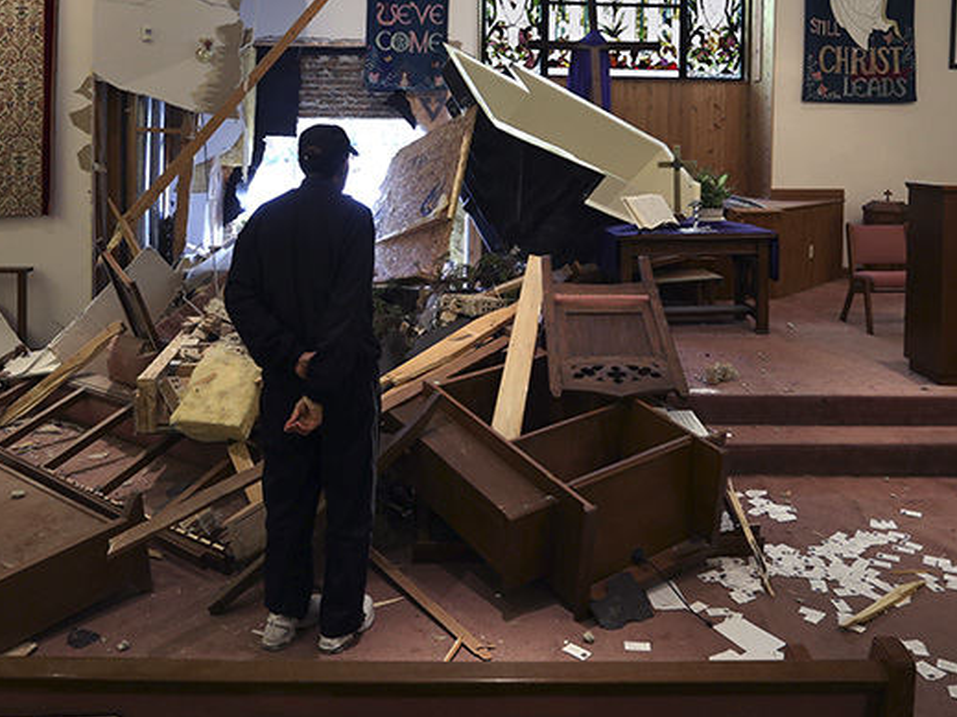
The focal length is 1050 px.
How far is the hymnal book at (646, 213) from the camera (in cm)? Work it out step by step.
Edges: (626, 211), (674, 211)
Real span ≈ 29.9 cm
Apparent span = 674 − 626 = 48 px
Depth = focal length × real span ÷ apparent span = 1050 × 29.9 ÷ 48 = 654.1 cm
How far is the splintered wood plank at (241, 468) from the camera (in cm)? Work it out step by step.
Edges: (235, 443), (259, 502)
Real span ≈ 26.5 cm
Apparent span = √((259 − 235)² + (502 − 443)²) = 64 px
Depth = focal length × real span ÷ apparent span = 1050 × 26.5 ÷ 64 = 434.8 cm
